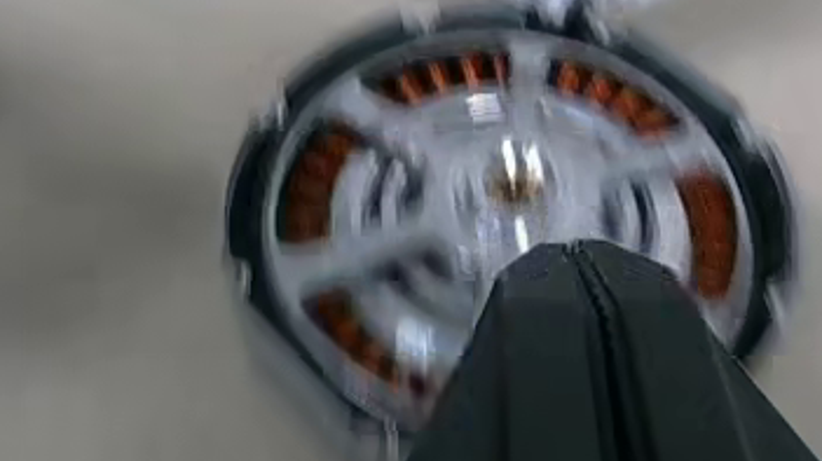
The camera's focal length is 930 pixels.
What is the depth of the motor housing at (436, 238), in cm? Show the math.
Actual size ≈ 9.0 cm
Endpoints: (249, 308), (745, 124)
Apparent size = √((745 - 249)² + (308 - 124)²) = 529 px
Distance from the camera = focal length · actual size / apparent size = 930 · 9.0 / 529 = 15.8 cm
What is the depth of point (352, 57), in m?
0.17
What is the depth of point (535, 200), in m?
0.15
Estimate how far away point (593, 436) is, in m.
0.07
